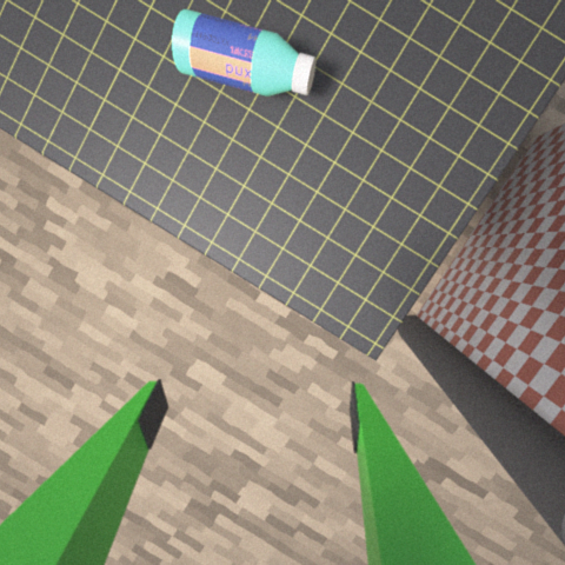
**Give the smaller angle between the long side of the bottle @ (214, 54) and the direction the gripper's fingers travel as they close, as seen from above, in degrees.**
16

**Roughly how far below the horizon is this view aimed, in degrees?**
81

